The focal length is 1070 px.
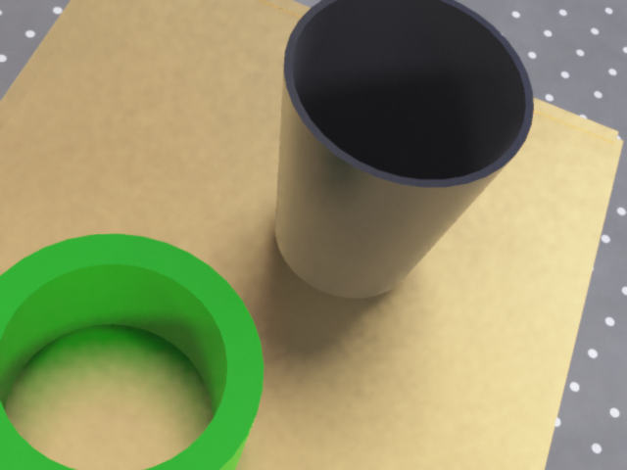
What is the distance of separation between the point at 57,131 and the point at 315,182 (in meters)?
0.14

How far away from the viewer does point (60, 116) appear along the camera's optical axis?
18.23 inches

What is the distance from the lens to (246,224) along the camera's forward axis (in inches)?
17.81

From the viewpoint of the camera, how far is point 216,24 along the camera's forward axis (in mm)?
506

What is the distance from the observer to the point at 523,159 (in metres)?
0.50

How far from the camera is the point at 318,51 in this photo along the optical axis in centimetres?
39.9

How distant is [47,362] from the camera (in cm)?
40.4

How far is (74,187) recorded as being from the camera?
0.45 metres

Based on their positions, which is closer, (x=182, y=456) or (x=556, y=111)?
(x=182, y=456)

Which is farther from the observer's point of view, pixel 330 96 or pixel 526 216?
pixel 526 216

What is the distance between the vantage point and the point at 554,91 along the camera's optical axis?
1305 millimetres

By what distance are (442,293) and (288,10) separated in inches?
6.40

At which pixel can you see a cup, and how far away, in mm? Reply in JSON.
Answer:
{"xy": [395, 119], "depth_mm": 442}

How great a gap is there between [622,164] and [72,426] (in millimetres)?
993

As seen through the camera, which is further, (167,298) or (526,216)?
(526,216)

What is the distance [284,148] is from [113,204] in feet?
0.31

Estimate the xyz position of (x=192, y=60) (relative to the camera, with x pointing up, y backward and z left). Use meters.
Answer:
(0.080, -0.492, 0.055)

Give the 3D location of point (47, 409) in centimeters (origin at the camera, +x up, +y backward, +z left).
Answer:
(-6.4, -39.5, 9.8)
